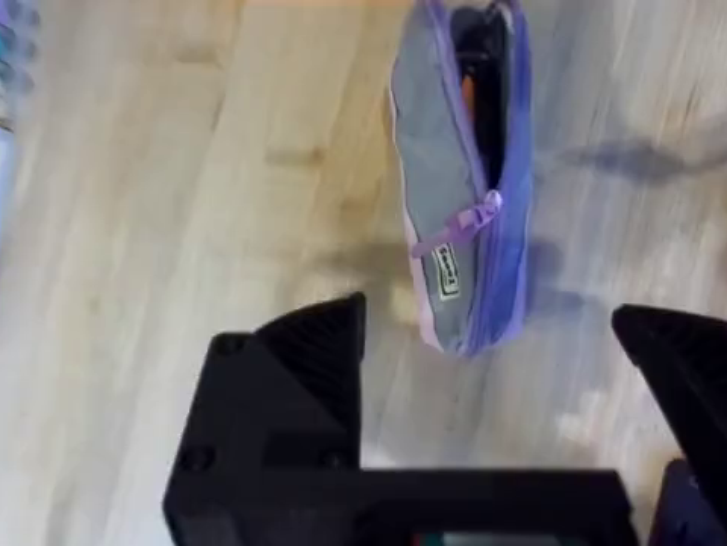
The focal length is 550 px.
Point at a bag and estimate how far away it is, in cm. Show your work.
Location: (486, 67)
Endpoints: (402, 178), (530, 175)
Apparent size = sqrt((530 - 402)^2 + (178 - 175)^2) = 128 px
Real size: about 7.7 cm
Depth = focal length * real size / apparent size = 550 * 7.7 / 128 = 33.1 cm
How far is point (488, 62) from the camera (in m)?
0.362
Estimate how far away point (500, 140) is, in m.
0.335
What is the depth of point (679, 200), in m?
0.391
